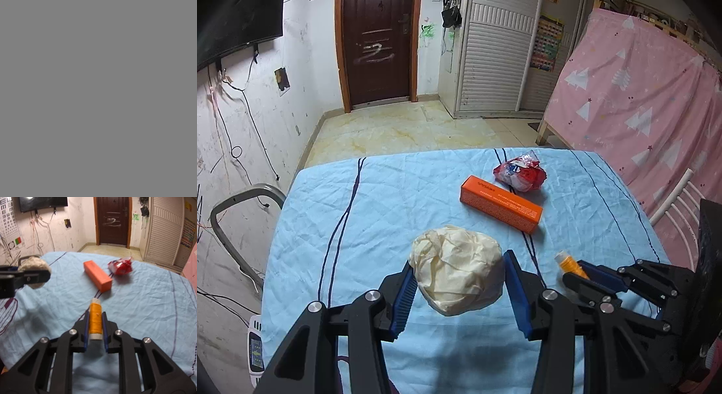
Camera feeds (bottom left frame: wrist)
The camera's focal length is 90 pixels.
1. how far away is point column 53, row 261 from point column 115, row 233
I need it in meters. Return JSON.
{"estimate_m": 2.28}
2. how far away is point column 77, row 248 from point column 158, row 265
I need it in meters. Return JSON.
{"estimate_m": 1.81}
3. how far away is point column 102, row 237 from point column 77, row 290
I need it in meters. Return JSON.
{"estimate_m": 2.45}
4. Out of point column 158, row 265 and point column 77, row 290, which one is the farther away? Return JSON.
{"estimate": "point column 158, row 265"}
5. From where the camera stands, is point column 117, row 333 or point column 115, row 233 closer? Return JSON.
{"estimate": "point column 117, row 333"}
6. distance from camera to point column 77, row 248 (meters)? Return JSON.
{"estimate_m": 1.90}
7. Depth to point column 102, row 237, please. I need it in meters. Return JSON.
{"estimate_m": 2.11}
